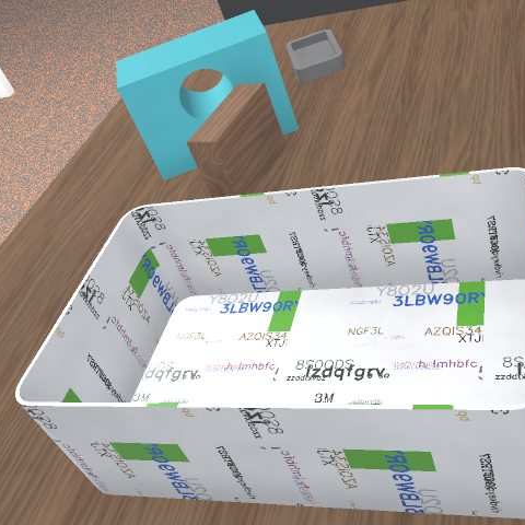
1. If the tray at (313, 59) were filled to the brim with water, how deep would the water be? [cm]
1
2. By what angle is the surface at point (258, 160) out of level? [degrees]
90
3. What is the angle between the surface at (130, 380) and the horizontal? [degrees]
90
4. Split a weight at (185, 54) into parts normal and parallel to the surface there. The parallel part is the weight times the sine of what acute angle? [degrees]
0
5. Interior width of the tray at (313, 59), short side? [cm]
4
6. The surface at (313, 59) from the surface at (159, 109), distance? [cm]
23
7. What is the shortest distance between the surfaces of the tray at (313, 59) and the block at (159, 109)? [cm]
4
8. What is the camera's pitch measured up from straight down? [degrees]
52
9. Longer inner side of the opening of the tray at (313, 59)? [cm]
7
